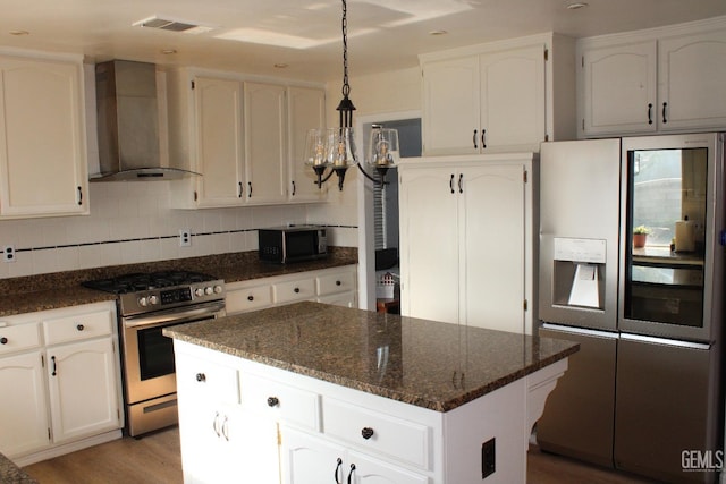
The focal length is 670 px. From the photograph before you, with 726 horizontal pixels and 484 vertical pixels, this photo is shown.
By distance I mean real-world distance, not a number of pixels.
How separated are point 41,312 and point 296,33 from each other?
2.10 metres

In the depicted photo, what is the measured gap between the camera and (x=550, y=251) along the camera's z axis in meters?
3.63

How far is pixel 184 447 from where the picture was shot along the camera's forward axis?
10.2 feet

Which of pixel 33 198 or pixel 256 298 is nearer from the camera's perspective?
pixel 33 198

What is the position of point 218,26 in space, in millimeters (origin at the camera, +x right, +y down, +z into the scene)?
(-755, -1126, 3486)

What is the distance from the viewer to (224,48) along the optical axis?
13.2ft

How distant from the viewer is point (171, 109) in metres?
4.75

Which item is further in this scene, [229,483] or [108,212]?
[108,212]

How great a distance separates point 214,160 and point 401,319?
91.0 inches

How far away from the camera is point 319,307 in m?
3.43

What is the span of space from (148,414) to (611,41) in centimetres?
355

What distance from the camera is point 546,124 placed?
3848mm

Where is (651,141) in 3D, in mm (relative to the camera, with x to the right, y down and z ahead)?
(1409, -493, 3258)

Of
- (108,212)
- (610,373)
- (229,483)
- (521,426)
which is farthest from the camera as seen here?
(108,212)

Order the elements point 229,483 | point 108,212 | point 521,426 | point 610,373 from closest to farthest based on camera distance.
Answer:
point 521,426, point 229,483, point 610,373, point 108,212

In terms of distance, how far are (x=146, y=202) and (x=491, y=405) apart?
3.37m

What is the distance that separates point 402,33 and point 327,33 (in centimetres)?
42

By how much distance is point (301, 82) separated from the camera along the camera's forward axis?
5.33 meters

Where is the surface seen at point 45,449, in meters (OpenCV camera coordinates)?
(-1.81, 1.18, 3.80)

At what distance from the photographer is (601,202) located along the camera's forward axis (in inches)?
135

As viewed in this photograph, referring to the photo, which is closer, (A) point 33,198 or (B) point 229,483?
(B) point 229,483

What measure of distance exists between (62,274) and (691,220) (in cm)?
372

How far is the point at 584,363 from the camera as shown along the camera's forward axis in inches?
140
